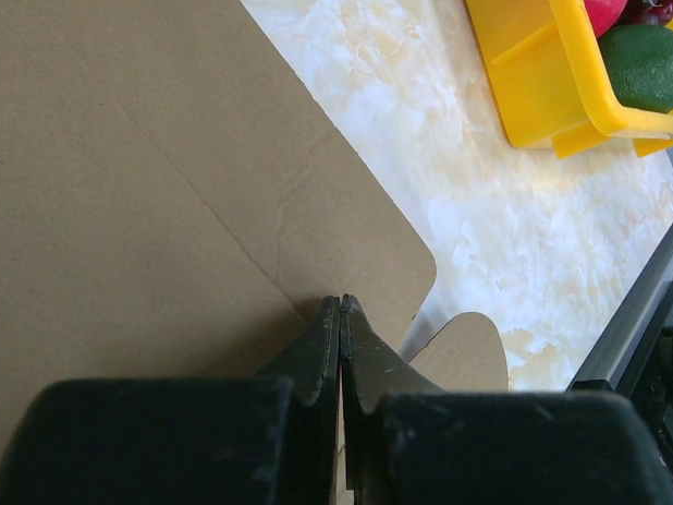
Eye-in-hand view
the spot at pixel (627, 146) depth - 37.8 centimetres
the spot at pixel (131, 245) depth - 12.2 centimetres
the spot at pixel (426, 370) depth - 15.9 centimetres
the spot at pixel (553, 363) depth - 23.5 centimetres
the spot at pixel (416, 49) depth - 22.7 centimetres
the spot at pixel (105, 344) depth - 11.3 centimetres
